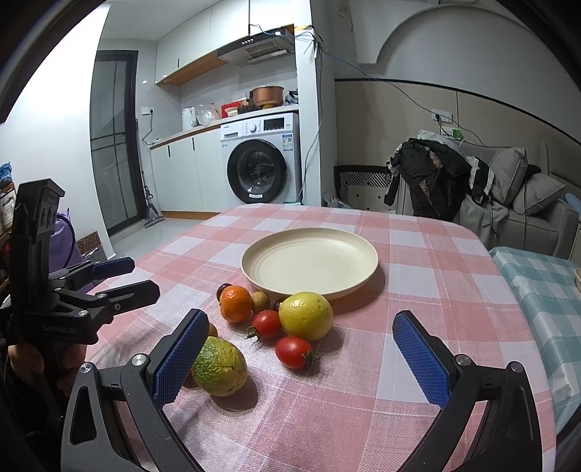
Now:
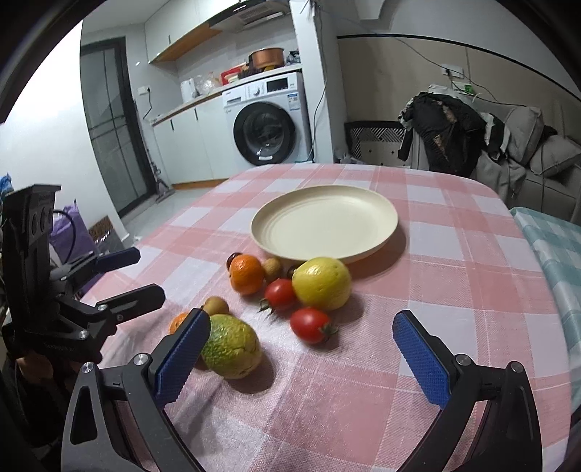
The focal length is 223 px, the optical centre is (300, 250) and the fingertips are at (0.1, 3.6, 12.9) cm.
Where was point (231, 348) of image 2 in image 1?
[221, 366]
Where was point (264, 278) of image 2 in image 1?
[252, 309]
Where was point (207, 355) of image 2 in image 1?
[198, 371]
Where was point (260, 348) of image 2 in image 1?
[246, 370]
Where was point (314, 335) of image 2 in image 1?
[297, 361]
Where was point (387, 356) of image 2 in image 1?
[364, 382]
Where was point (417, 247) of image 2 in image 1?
[396, 287]
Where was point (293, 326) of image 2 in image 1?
[278, 353]
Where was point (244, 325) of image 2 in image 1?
[233, 347]
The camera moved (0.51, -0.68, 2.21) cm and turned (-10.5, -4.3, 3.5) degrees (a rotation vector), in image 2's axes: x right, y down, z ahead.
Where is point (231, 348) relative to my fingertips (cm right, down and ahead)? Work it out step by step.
In image 1: (221, 366)
Lens distortion: too large to triangulate
Estimated depth ≈ 14.5 cm
Right of the camera ≈ -5.0 cm
Down from the camera ≈ 7.1 cm
Offset = (right, down, depth) - fingertips = (-5.0, 7.1, 14.5) - (0.1, 3.6, 12.9) = (-5.1, 3.5, 1.6) cm
Between the fingers? no
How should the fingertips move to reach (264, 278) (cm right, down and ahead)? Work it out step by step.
In image 1: (252, 309)
Lens distortion: too large to triangulate
Estimated depth ≈ 24.6 cm
Right of the camera = (x - centre x) · depth / focal length = (264 - 300) · 24.6 / 223 = -4.0 cm
Down from the camera = (y - centre y) · depth / focal length = (278 - 250) · 24.6 / 223 = 3.1 cm
Offset = (right, down, depth) - fingertips = (-4.0, 3.1, 24.6) - (0.1, 3.6, 12.9) = (-4.1, -0.5, 11.7) cm
Between the fingers? no
